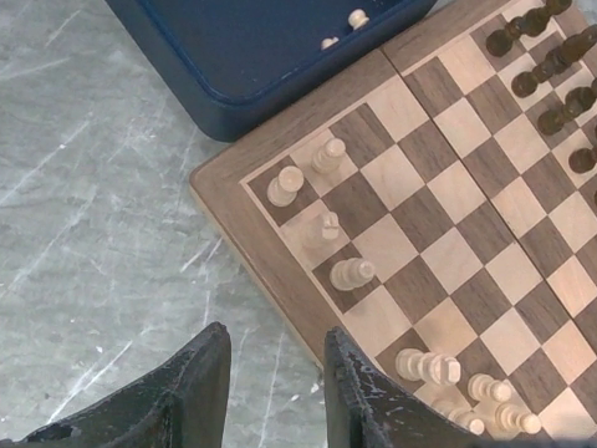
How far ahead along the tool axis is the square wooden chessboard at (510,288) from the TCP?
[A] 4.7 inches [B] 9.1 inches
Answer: A
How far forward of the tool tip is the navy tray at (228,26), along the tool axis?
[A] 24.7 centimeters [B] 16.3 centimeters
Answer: A
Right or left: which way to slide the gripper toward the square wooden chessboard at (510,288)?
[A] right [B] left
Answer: A
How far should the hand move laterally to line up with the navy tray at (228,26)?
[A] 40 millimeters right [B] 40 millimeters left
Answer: B
